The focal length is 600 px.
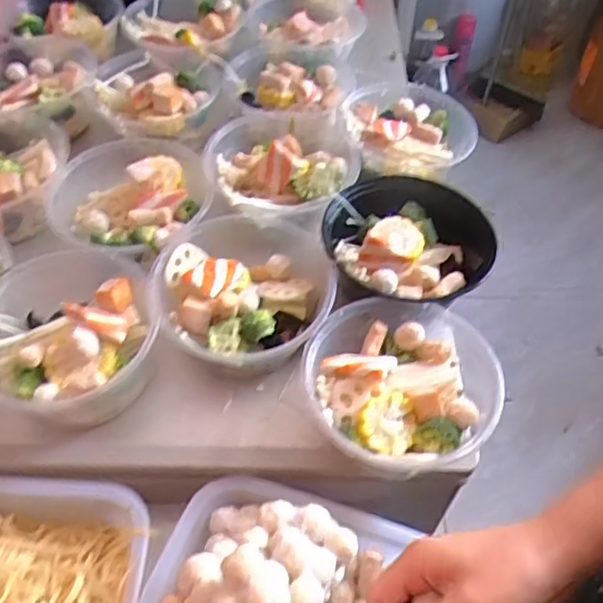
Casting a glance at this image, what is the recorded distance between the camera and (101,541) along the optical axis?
0.53 meters

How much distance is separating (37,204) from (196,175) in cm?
17.6

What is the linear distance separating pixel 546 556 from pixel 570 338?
148.7cm

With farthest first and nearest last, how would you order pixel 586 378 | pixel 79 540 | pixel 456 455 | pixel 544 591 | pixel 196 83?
1. pixel 586 378
2. pixel 196 83
3. pixel 79 540
4. pixel 456 455
5. pixel 544 591

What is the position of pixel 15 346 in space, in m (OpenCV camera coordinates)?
(-0.252, 0.039, 0.533)

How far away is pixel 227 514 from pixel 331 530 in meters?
0.12

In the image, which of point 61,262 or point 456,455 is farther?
point 61,262

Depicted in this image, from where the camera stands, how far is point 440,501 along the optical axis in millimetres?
580

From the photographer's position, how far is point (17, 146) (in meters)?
0.76

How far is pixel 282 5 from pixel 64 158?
0.50 meters

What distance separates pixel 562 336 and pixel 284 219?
1349mm

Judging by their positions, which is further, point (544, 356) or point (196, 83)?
point (544, 356)

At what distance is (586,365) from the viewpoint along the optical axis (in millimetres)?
1649

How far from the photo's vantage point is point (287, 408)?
557mm

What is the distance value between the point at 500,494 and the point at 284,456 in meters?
1.13

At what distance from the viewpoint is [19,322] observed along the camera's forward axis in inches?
21.59

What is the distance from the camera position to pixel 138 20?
0.90m

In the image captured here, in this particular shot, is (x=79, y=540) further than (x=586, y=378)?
No

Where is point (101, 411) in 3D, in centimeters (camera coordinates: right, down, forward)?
(-17.9, 9.9, 54.1)

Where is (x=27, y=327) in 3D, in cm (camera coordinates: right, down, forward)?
(-25.3, 2.4, 55.6)

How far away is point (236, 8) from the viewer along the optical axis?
89.7 centimetres

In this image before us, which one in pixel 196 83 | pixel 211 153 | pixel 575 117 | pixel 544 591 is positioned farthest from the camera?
pixel 575 117

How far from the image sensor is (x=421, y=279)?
0.59m
